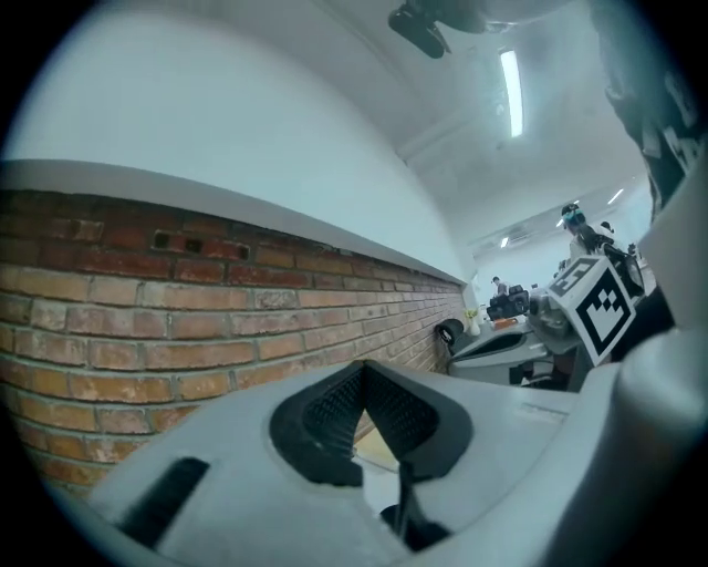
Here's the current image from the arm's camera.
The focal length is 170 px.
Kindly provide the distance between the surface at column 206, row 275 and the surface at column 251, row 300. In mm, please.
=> roughly 116 millimeters
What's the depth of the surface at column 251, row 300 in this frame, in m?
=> roughly 0.350 meters
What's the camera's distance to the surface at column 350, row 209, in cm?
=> roughly 50.3 centimeters
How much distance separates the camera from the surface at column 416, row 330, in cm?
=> roughly 89.9 centimeters
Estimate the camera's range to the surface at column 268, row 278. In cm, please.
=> roughly 39.5 centimeters
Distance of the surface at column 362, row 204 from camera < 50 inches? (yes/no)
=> yes
